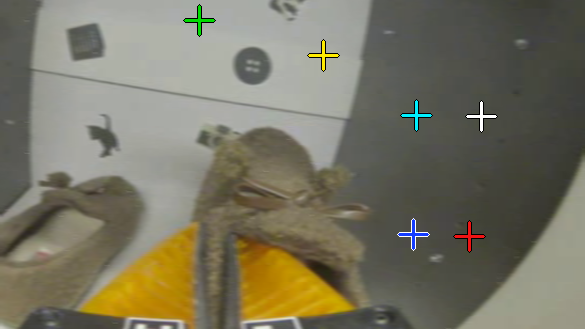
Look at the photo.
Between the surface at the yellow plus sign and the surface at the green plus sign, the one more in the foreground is the surface at the green plus sign.
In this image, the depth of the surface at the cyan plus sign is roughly 27.3 centimeters.
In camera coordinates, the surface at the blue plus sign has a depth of 26.3 centimeters.
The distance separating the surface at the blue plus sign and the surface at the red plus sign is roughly 6.2 centimeters.
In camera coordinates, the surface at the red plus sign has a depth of 20.5 centimeters.
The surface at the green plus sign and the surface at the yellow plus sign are 13.5 centimeters apart.
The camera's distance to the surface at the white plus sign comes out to 20.5 centimeters.
